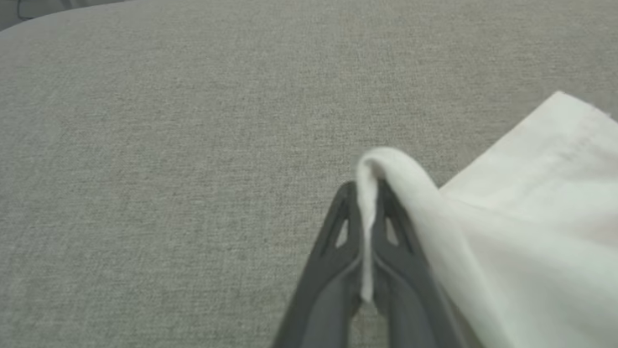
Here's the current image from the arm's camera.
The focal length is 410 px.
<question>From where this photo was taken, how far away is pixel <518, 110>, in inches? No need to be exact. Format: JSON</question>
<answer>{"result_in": 7}</answer>
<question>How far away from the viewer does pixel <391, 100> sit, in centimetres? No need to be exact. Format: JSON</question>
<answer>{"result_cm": 21}</answer>
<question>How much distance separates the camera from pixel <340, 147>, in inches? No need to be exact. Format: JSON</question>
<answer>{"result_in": 7}</answer>
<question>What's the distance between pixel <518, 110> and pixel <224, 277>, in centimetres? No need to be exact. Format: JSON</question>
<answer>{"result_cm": 15}</answer>
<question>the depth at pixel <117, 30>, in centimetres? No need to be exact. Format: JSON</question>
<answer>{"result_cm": 31}</answer>
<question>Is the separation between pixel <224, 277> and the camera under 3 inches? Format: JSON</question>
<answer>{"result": false}</answer>
